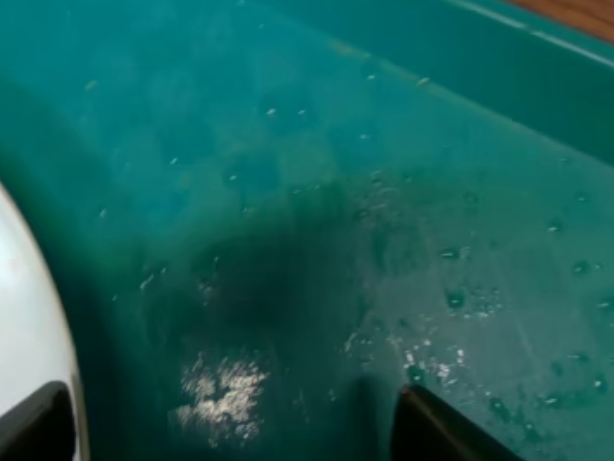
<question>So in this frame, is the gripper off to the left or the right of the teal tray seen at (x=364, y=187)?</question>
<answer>Left</answer>
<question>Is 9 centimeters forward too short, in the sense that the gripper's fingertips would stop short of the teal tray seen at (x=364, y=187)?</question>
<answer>No</answer>
